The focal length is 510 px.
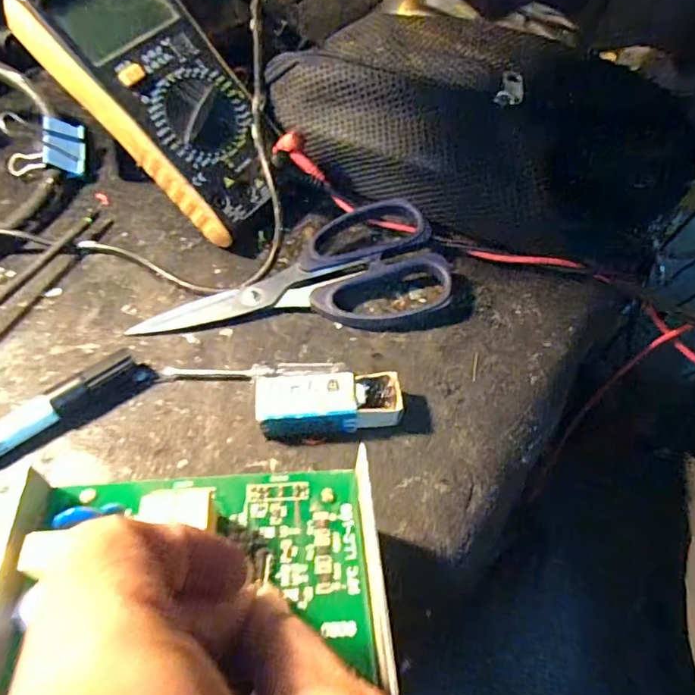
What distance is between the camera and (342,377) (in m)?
0.25

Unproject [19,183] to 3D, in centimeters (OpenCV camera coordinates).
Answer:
(-23.9, -12.0, 35.8)

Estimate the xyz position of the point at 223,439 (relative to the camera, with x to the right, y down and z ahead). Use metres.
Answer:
(-0.061, 0.045, 0.251)

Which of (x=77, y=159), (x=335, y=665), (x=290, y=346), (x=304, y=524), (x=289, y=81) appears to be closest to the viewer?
(x=335, y=665)

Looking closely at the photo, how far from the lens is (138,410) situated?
25.9 cm

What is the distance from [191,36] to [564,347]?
27.9 centimetres

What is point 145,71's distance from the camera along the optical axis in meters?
0.28

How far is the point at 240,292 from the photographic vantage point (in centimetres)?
29.1

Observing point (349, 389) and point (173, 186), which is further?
point (173, 186)

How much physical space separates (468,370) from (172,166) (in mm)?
199

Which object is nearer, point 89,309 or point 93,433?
point 93,433

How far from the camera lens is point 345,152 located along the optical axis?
1.023 ft

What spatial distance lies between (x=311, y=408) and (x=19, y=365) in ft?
0.55

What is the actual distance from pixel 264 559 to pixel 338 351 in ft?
0.44

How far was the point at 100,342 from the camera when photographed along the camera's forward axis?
282mm

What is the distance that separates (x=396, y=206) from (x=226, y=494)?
0.661 feet

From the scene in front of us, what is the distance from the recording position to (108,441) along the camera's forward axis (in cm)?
24.8

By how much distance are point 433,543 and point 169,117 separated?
262mm

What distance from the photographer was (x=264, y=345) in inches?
11.07

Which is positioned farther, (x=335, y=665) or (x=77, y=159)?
(x=77, y=159)

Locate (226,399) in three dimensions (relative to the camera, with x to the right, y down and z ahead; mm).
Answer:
(-63, 27, 264)

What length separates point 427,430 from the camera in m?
0.25

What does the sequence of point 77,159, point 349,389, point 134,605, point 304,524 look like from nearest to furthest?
point 134,605, point 304,524, point 349,389, point 77,159
